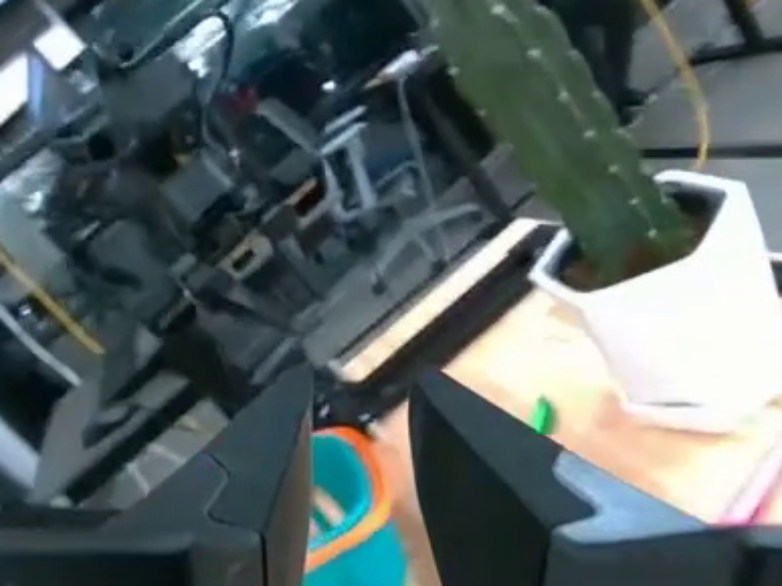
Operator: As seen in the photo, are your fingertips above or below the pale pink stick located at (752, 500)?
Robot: Above.
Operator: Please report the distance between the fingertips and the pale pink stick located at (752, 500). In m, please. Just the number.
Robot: 0.402
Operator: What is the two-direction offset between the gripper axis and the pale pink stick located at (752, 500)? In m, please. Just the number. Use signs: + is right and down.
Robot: +0.259, +0.207
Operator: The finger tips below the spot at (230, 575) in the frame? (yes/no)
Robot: No.
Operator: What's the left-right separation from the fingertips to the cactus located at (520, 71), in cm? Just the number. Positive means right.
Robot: +11.6
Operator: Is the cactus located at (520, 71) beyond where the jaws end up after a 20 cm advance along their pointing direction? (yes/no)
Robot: Yes.
